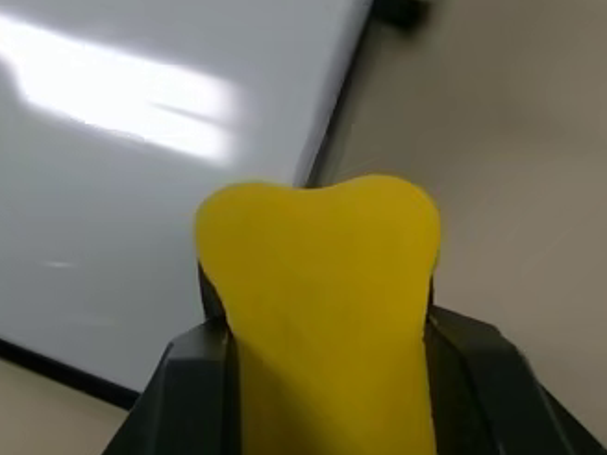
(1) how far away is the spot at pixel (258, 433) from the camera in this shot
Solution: 8.4 cm
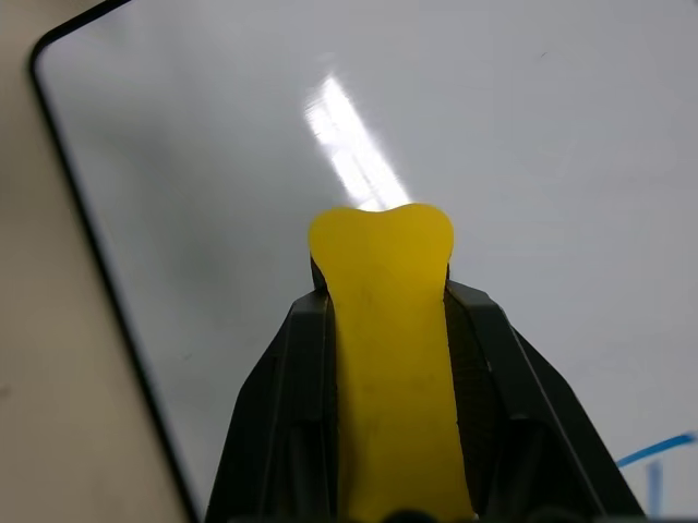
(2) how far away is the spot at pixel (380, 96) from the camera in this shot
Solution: 16.1 cm
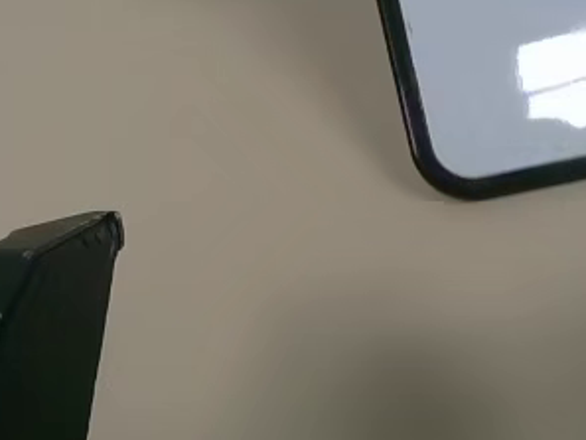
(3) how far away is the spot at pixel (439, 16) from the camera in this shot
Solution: 17.0 cm
